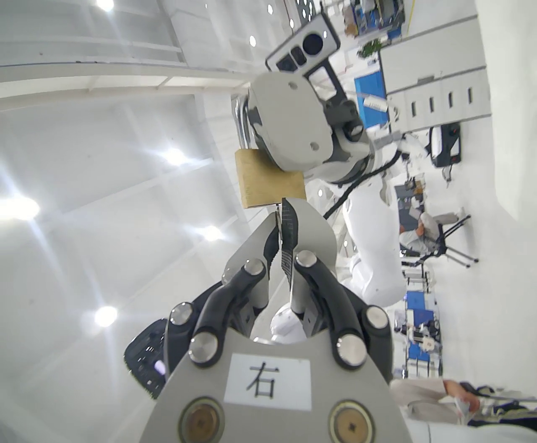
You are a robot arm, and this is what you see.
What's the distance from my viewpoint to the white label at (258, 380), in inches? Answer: 2.1 inches.
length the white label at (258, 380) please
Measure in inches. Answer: 0.9 inches.
